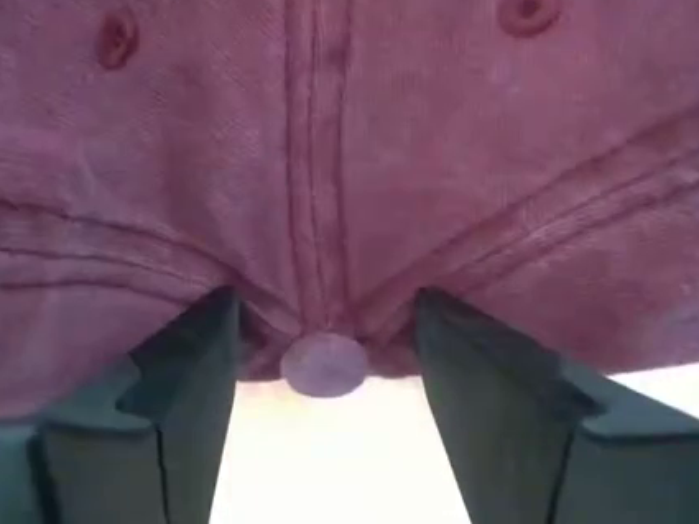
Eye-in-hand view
Prompt: If the cloth @ <87, 253> had to be moved to sit on the centre marker, should it go left or right?
A: right B: left
Response: A

Prompt: Suppose a robot must pull the cloth @ <87, 253>, not push it, so it ends up further off-centre in the image. Which side of the cloth @ <87, 253> should the gripper hold, right or left?
A: left B: right
Response: A

